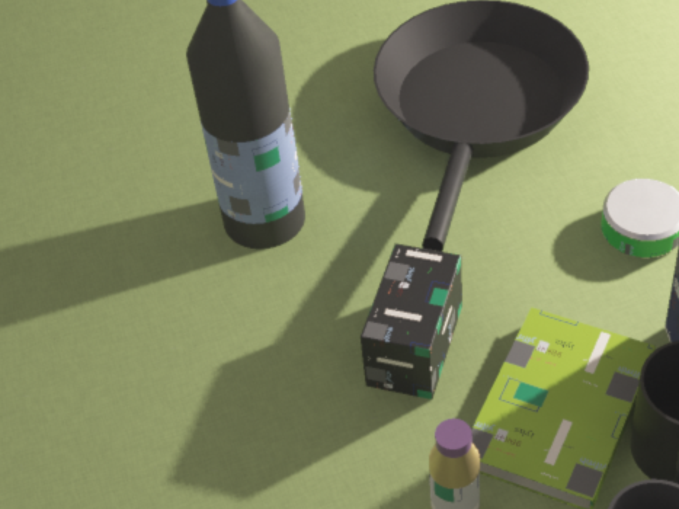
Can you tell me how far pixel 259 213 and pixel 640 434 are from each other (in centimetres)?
44.5

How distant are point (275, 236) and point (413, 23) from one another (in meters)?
0.34

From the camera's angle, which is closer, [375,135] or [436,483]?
[436,483]

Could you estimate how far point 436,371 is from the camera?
4.104 feet

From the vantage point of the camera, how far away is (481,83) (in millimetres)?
1532

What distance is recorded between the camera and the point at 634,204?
53.15 inches

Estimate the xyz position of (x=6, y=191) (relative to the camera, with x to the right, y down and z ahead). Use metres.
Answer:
(-0.367, -0.070, 1.486)

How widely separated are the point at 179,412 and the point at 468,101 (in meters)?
0.50

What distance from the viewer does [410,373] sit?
123.2 centimetres

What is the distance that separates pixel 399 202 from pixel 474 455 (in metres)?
0.40

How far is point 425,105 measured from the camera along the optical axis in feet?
4.97

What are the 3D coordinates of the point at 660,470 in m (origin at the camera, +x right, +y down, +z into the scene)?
(0.282, 0.189, 1.160)

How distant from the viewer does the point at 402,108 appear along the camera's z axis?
4.974 ft

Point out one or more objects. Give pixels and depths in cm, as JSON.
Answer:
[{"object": "bottle", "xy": [454, 477], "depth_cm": 109.4}, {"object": "can", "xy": [643, 217], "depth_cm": 133.8}, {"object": "book", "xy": [560, 407], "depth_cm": 121.3}]

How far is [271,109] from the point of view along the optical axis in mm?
1267

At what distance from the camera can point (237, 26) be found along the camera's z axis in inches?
47.57
